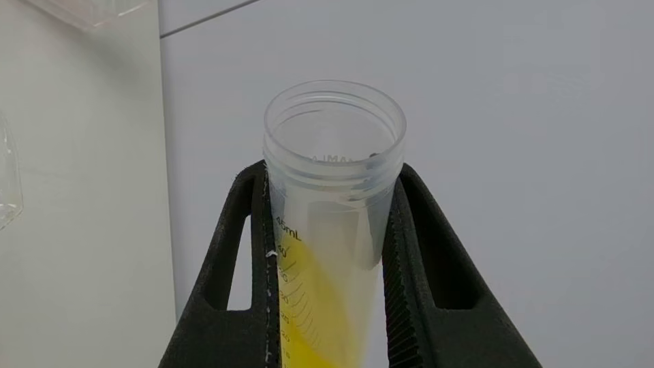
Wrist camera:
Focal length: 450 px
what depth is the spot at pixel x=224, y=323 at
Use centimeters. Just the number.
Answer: 7.9
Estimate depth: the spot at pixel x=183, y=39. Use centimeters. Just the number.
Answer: 44.8
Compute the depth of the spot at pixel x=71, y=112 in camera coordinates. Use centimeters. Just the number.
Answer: 32.5
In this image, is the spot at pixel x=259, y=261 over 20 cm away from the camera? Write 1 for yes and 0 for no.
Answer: 0
